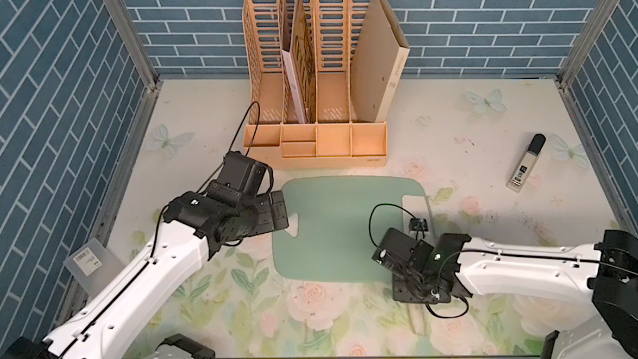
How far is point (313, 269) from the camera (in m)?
0.89
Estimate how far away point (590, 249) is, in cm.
49.2
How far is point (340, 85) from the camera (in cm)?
120.8
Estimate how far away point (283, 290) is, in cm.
86.1
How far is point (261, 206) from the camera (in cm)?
74.2
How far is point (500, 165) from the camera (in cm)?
106.0
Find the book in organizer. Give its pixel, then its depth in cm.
(297, 62), 91.1 cm
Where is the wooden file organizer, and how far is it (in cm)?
(300, 83), 95.2 cm
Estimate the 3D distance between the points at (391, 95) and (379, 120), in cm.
8.2
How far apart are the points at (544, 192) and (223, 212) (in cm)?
77.0
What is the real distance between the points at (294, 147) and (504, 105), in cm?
58.5
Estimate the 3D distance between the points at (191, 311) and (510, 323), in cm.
61.0
